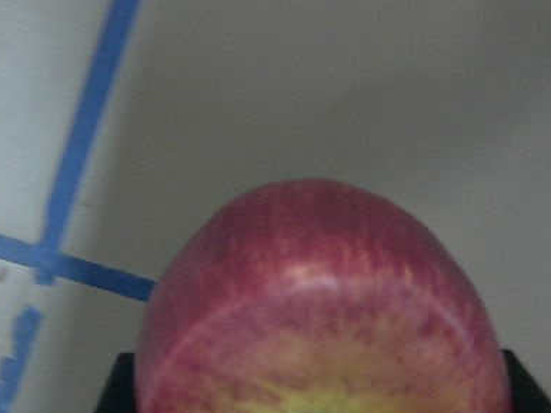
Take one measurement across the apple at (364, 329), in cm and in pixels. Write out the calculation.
Real size ≈ 7.7 cm
Edge pixels: (143, 329), (493, 329)
Size in the image = 493 - 143 = 350 px
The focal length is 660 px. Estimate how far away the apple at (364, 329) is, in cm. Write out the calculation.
Distance = focal length × real size / size in the image = 660 × 7.7 / 350 = 14.5 cm
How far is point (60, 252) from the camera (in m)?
0.256
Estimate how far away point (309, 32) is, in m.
0.240
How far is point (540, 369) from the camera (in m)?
0.271
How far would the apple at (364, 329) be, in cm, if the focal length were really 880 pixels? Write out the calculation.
Distance = focal length × real size / size in the image = 880 × 7.7 / 350 = 19.4 cm
